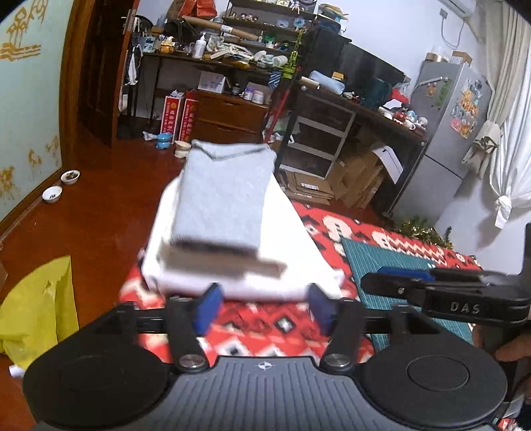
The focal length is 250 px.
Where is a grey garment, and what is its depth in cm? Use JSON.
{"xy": [225, 180], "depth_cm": 29.6}
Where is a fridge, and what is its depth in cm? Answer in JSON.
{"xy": [450, 96], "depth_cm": 115.4}
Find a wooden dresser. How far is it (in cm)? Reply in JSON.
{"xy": [225, 118], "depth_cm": 156.0}
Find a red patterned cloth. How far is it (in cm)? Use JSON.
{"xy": [273, 328], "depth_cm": 27.5}
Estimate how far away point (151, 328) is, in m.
0.08
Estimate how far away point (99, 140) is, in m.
1.54
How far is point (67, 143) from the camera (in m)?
1.01
